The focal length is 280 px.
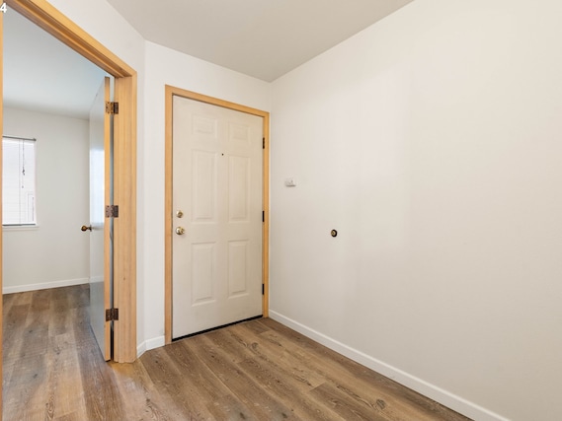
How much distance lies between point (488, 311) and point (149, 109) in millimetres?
2588

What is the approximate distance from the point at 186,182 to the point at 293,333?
1658 mm

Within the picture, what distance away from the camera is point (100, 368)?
6.31 ft

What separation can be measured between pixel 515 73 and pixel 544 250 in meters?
0.86

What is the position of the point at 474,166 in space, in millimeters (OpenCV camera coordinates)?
(1035, -239, 1499)

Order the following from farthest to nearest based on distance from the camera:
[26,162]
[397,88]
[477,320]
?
[26,162]
[397,88]
[477,320]

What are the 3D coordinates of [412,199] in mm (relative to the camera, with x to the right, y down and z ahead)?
(823, -69, 1753)

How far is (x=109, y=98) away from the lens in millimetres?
1983

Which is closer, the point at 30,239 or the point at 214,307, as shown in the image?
the point at 214,307

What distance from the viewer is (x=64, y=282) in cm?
396

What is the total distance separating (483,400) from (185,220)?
90.1 inches

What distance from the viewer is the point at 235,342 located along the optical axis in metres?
2.33

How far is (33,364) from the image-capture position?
6.43 ft

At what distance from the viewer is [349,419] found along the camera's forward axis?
59.0 inches

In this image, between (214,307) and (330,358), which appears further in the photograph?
(214,307)

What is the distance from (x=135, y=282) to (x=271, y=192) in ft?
4.86

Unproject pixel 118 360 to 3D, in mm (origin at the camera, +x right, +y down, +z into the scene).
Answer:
(-1170, 1076, 1973)

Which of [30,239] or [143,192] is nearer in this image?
[143,192]

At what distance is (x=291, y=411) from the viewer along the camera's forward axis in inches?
61.1

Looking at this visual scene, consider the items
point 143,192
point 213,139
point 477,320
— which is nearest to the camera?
point 477,320

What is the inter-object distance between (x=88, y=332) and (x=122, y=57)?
7.68ft

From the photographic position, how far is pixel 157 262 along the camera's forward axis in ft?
7.31

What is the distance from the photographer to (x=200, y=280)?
248 centimetres
